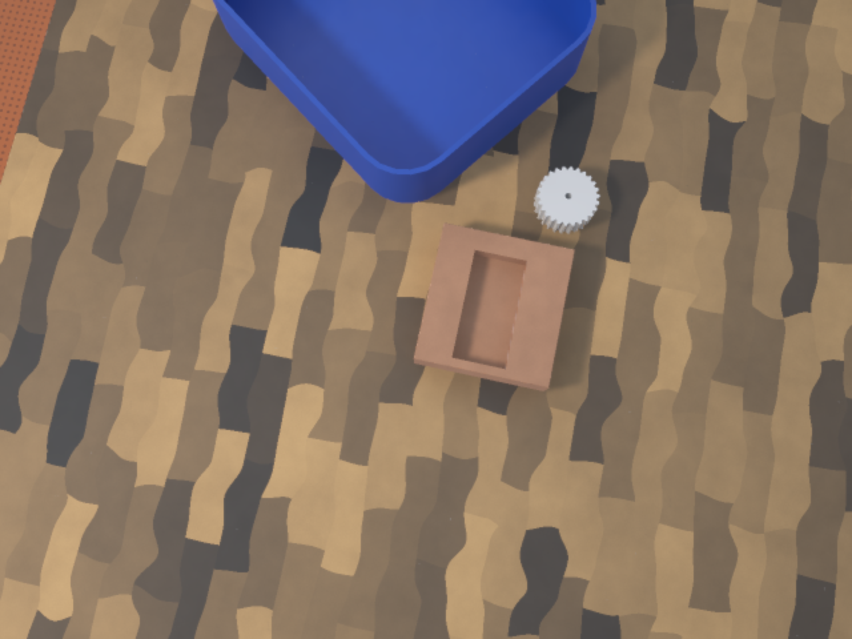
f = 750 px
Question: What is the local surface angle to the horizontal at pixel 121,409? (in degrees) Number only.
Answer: 0

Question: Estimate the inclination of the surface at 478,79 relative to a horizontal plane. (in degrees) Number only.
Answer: 0

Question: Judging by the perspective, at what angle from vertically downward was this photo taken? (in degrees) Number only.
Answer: 11

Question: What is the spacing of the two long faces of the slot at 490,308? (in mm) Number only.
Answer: 44

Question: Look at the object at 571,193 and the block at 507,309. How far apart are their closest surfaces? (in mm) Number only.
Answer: 21

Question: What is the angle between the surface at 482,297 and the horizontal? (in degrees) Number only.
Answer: 0

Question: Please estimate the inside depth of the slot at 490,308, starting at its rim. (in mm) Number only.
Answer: 15

